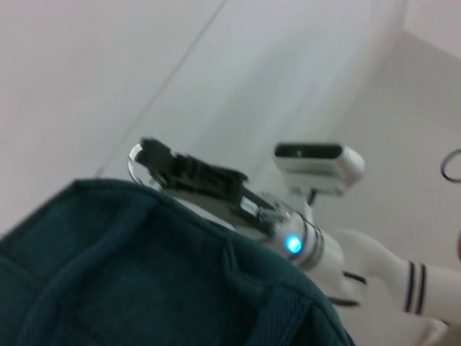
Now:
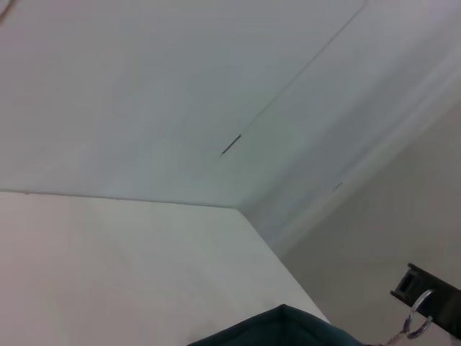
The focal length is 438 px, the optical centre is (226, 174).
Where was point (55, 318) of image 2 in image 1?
out of view
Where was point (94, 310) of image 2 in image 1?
out of view
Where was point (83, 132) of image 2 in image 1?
out of view
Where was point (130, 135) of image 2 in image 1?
out of view
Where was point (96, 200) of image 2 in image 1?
out of view
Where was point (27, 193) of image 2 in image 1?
out of view
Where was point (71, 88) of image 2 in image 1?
out of view
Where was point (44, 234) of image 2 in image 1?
out of view
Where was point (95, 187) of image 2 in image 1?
out of view
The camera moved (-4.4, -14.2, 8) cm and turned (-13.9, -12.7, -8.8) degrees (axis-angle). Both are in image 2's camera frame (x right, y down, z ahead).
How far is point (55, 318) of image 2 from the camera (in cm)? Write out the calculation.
Same point in image 1: out of view, so can't triangulate
Estimated depth ≈ 34.8 cm
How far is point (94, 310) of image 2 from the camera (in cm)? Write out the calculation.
Same point in image 1: out of view, so can't triangulate
Estimated depth ≈ 38.5 cm
